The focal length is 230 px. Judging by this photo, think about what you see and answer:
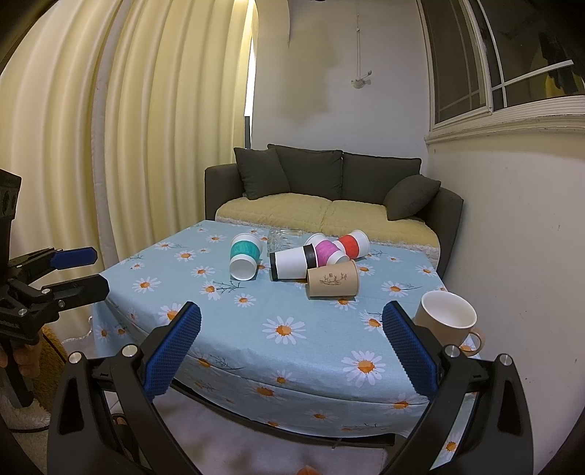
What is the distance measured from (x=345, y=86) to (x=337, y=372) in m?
1.768

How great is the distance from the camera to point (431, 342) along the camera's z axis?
72 mm

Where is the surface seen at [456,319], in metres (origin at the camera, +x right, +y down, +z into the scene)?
(0.247, 0.114, 0.251)

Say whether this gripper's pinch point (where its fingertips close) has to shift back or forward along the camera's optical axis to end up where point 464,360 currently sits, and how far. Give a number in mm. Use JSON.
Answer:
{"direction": "back", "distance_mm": 74}

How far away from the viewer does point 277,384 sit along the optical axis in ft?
0.892

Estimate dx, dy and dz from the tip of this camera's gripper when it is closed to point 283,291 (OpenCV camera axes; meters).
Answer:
(-0.013, 0.058, 0.297)

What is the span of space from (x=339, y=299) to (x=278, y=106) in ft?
5.493

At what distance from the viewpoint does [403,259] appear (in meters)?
0.584

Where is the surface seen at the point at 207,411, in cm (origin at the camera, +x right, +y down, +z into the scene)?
(-25.0, 51.0, 50.2)

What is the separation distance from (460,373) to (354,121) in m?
1.726

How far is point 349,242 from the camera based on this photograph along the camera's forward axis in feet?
1.763

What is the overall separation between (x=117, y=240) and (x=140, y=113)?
0.606 m

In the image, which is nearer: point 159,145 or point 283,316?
point 283,316

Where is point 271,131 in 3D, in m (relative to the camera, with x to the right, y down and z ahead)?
(-0.144, -0.894, 1.651)

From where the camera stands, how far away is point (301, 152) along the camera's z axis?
4.830ft

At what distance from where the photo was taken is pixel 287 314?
36.2 cm

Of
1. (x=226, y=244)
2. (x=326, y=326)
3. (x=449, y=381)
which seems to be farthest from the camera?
(x=226, y=244)

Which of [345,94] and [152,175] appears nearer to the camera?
[152,175]

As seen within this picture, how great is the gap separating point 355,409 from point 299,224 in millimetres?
872

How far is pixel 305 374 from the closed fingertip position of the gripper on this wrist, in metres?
0.191

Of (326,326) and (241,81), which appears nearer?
(326,326)

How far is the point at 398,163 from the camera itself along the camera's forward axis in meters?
1.276

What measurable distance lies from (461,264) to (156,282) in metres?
1.125

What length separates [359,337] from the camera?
1.021 feet

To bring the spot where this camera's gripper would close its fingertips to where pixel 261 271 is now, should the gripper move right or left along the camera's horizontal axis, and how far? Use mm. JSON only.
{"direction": "left", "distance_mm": 64}

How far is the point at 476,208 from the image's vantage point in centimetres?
70.0

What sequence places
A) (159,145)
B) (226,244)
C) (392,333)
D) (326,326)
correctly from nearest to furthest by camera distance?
1. (392,333)
2. (326,326)
3. (226,244)
4. (159,145)
